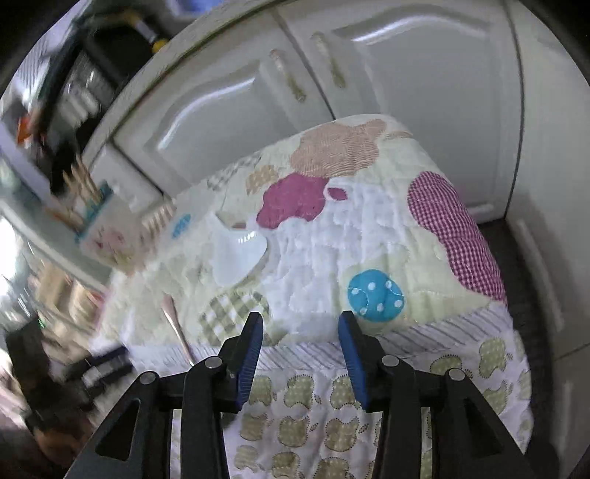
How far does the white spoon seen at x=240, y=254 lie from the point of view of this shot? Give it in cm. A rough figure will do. approximately 19cm
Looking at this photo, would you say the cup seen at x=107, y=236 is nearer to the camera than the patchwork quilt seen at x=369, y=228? no
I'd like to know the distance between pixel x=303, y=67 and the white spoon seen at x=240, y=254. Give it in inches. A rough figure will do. approximately 13in
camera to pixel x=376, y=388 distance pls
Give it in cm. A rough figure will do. approximately 7cm
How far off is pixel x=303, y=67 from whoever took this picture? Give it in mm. approximately 265mm
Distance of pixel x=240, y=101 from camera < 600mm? yes
